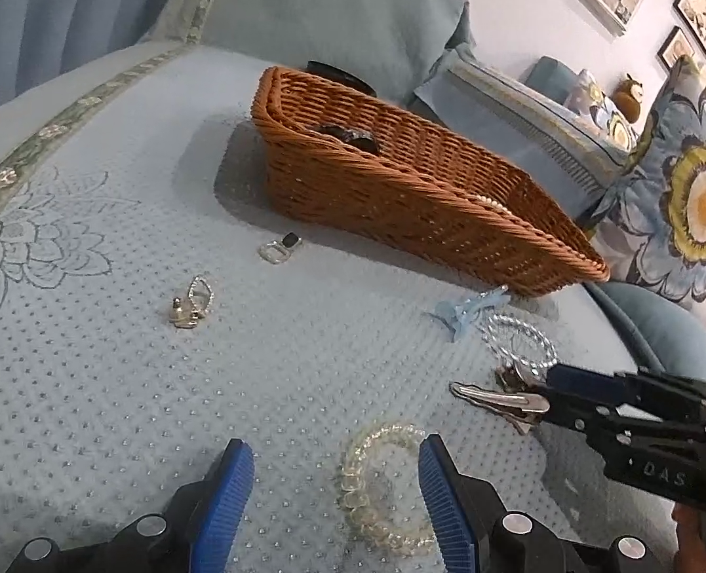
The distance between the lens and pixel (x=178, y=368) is 13.3 cm.
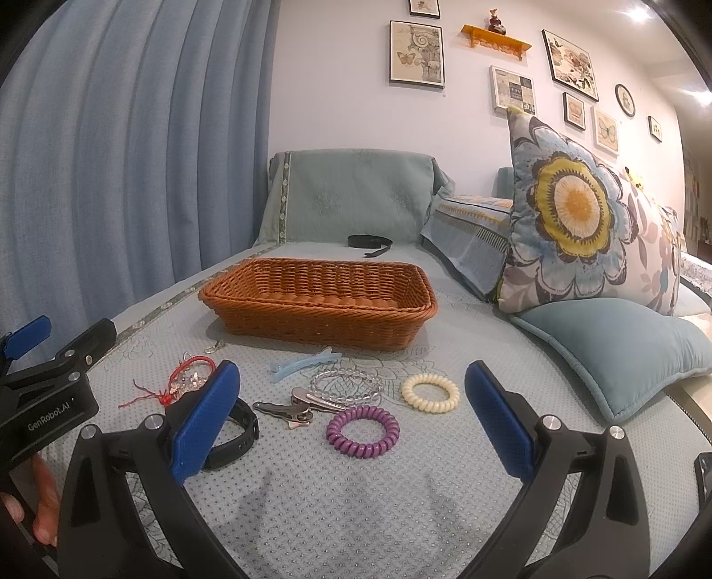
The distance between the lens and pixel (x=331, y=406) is 21.9 cm.
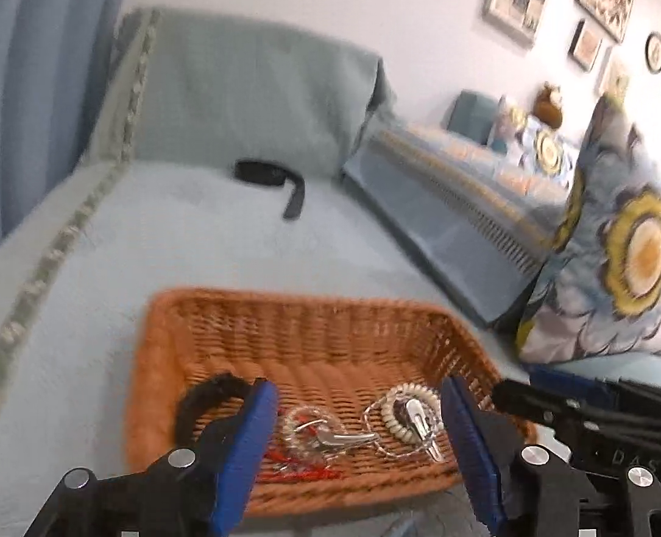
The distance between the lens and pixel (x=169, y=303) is 28.0 cm.
